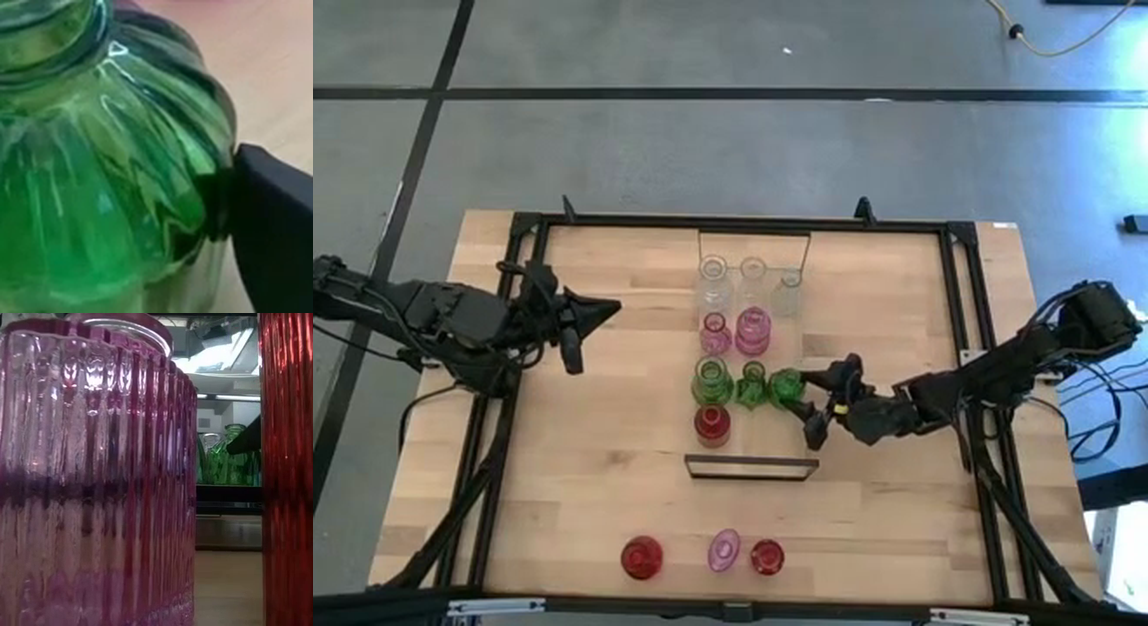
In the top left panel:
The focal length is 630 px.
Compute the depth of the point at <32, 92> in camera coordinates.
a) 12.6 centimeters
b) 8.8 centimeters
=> b) 8.8 centimeters
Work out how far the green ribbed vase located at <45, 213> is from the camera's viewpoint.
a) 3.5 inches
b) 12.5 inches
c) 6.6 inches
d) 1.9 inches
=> a) 3.5 inches
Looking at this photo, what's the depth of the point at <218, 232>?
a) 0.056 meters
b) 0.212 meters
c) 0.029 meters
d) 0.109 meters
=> d) 0.109 meters
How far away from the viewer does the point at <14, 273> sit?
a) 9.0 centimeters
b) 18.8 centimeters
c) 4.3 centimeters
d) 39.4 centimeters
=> a) 9.0 centimeters
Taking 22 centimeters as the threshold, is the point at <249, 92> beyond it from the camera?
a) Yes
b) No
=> b) No
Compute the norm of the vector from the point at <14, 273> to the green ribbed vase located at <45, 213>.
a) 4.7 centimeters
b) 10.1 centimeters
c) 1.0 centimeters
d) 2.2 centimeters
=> c) 1.0 centimeters
